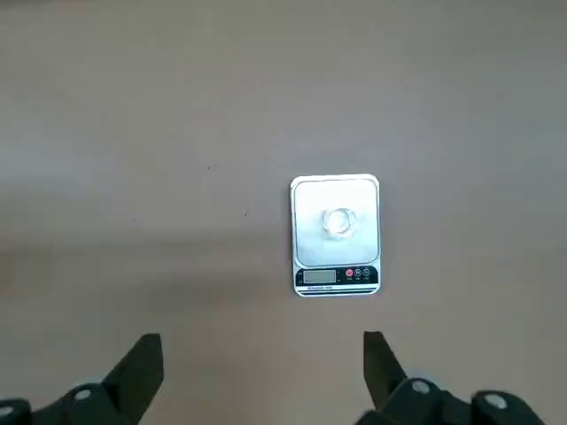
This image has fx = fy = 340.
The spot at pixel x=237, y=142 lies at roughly 582mm from the camera.
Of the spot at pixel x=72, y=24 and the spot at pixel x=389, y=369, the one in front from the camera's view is the spot at pixel x=389, y=369.
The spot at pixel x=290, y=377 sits 602mm from the camera.
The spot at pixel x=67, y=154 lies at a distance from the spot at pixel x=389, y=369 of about 641mm.
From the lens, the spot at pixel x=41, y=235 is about 589mm away.
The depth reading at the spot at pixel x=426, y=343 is 599mm.
